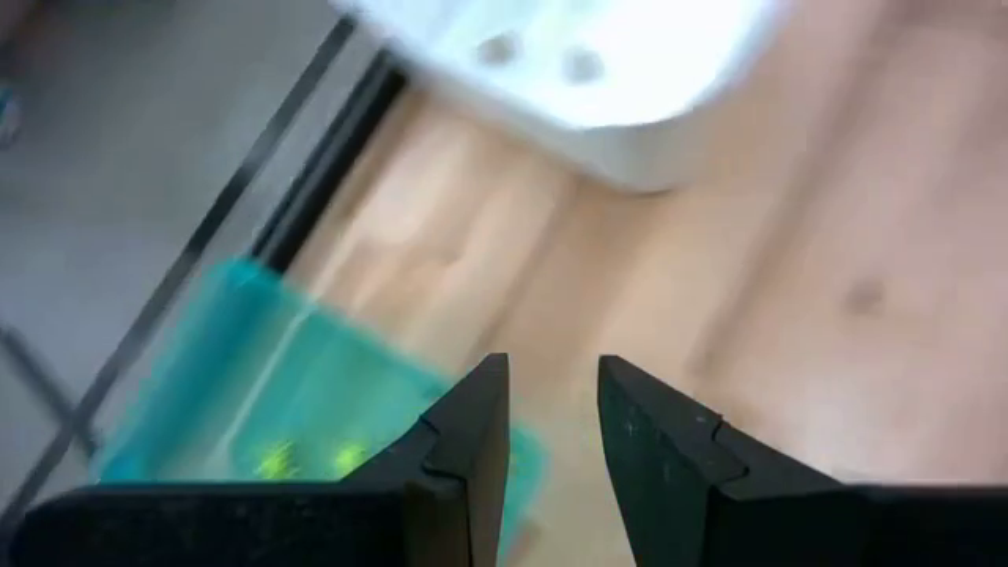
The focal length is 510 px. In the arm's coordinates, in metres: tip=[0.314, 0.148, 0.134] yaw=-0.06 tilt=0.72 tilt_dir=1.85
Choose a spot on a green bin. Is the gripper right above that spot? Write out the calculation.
Green bin: pixel (300, 441)
Going straight down, the gripper lands at: (618, 421)
Gap right in the image ≈ -0.173 m
Gap up in the image ≈ -0.007 m
Image right, in the arm's axes = (cos(yaw), sin(yaw)) = (cos(-0.06), sin(-0.06)) = (0.998, -0.060)
Image up, in the arm's axes = (-sin(yaw), cos(yaw)) = (0.060, 0.998)
Move = gap right * image right + gap up * image up = -0.173 * (0.998, -0.060) + (-0.007) * (0.060, 0.998) = (-0.173, 0.003) m
Goal = tip + move = (0.314, 0.148) + (-0.173, 0.003) = (0.141, 0.151) m
Distance to move = sqrt((-0.173)^2 + 0.003^2) = 0.173 m
Lined up (within 0.02 m)? 0.173 >= 0.02, so no
